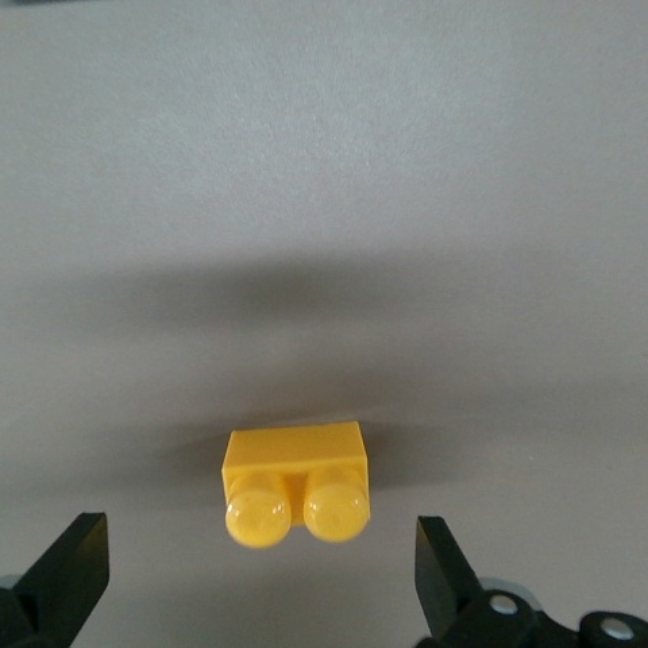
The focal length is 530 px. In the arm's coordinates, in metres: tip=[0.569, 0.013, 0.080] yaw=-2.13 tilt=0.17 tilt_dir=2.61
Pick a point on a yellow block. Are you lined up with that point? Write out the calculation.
Yellow block: pixel (288, 475)
Where the gripper would land: (274, 409)
Error right in the picture ≈ 0.007 m
Error up in the picture ≈ -0.015 m
Picture right, in the arm's axes = (cos(yaw), sin(yaw)) = (cos(-2.13), sin(-2.13)) = (-0.531, -0.848)
Picture up, in the arm's axes = (-sin(yaw), cos(yaw)) = (0.848, -0.531)
Move = error right * picture right + error up * picture up = 0.007 * (-0.531, -0.848) + (-0.015) * (0.848, -0.531) = (-0.016, 0.002) m
Target = tip + move = (0.569, 0.013) + (-0.016, 0.002) = (0.553, 0.015) m
Distance to move = sqrt((-0.016)^2 + 0.002^2) = 0.016 m
Lined up (within 0.02 m)? 0.016 < 0.02, so yes
